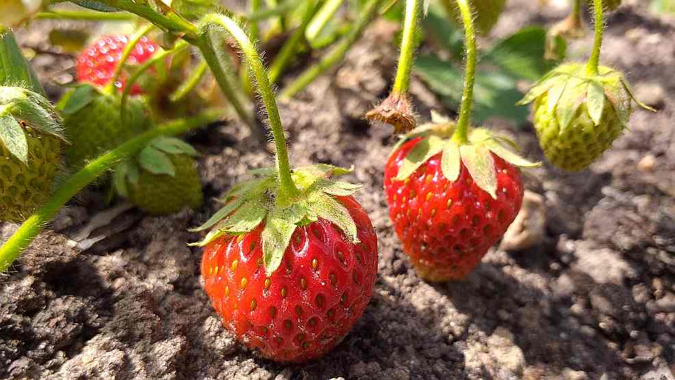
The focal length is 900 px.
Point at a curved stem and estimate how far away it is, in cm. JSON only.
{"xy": [264, 94], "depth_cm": 15.4}
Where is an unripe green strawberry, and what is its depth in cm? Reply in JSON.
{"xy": [579, 114], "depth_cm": 17.5}
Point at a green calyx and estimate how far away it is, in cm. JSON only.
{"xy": [282, 211], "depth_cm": 15.5}
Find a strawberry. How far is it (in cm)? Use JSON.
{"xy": [291, 263], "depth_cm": 15.2}
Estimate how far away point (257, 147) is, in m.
0.225
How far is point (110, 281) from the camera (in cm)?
17.6
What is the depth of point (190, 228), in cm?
19.3
